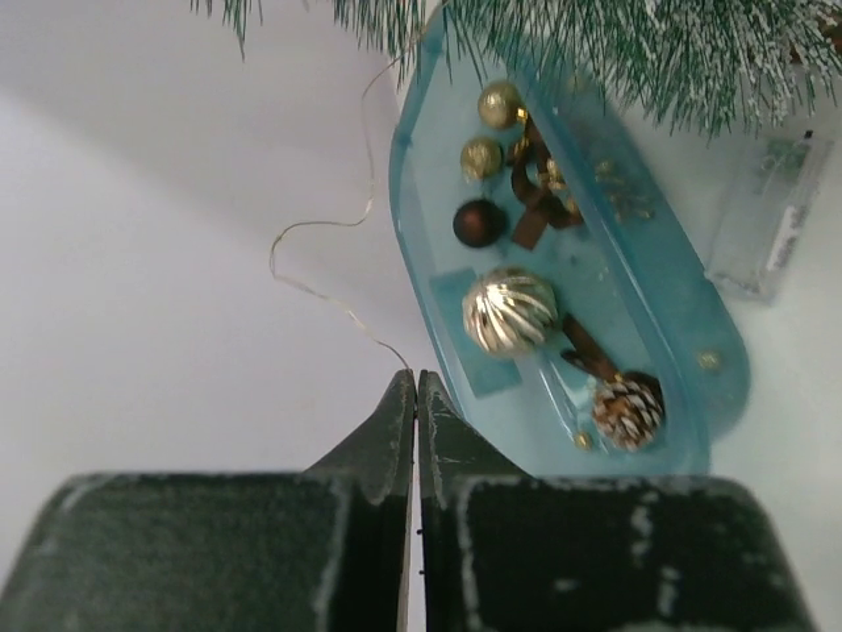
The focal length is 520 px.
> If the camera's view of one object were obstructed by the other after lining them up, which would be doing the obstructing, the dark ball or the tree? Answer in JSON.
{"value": "the tree"}
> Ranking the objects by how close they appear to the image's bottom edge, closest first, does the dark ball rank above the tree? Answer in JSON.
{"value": "yes"}
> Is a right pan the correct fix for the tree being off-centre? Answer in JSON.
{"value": "yes"}
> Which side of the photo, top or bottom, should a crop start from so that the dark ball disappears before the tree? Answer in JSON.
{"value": "bottom"}
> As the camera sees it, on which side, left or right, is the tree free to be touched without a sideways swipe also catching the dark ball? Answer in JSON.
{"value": "right"}
